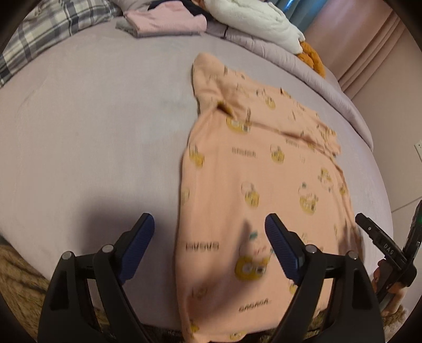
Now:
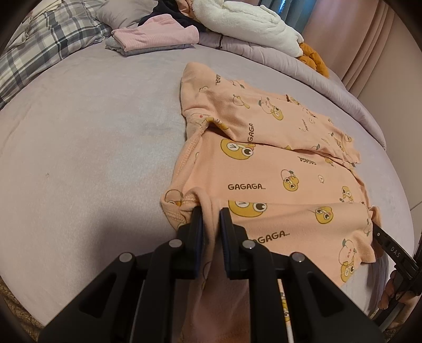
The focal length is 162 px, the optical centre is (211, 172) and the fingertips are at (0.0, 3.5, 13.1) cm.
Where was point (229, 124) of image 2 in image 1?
[232, 107]
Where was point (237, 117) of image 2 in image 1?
[238, 102]
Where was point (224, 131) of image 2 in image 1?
[228, 112]
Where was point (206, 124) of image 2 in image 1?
[215, 104]
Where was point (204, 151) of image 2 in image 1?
[213, 124]
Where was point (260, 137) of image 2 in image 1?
[256, 120]
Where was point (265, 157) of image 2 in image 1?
[258, 135]
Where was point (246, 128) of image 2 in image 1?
[245, 112]
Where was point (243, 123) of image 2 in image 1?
[243, 108]
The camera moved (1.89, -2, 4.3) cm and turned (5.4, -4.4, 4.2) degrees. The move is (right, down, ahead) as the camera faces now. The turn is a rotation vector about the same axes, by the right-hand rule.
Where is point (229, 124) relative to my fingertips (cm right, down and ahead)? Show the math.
Match in image 1: (232, 107)
Lens distortion: small
Without the rotation = (232, 107) rotated by (-5.4, 4.4, -4.2) degrees = (240, 122)
Disparity in x = 240 - 229 = 11 px
Pixels from centre = 240 - 211 = 29 px
Depth = (focal length × move right - pixels from centre × move ahead) / disparity = (162 × 1.89 - 29 × 4.3) / 11 = (306.18 - 124.7) / 11 = 181.48 / 11 = 16.5 cm
Right of the camera = (x - centre x) × depth / focal length = (229 - 211) × 16.5 / 162 = 1.8 cm
Down from the camera = (y - centre y) × depth / focal length = (124 - 172) × 16.5 / 162 = -4.9 cm
Offset = (right, down, depth) - fingertips = (1.8, -4.9, 16.5) - (0.0, 3.5, 13.1) = (1.8, -8.4, 3.4) cm
Between the fingers? no
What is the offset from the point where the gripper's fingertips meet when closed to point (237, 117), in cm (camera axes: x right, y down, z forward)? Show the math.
Match in image 1: (238, 102)
Lens distortion: small
Without the rotation = (238, 102) rotated by (-5.4, 4.4, -4.2) degrees = (245, 116)
Disparity in x = 245 - 237 = 8 px, too small to triangulate
Depth by eye ≈ 16.1 cm
Right of the camera ≈ 2.7 cm
Down from the camera ≈ -5.8 cm
Offset = (right, down, depth) - fingertips = (2.7, -5.8, 16.1) - (0.0, 3.5, 13.1) = (2.7, -9.3, 3.0) cm
Between the fingers? no
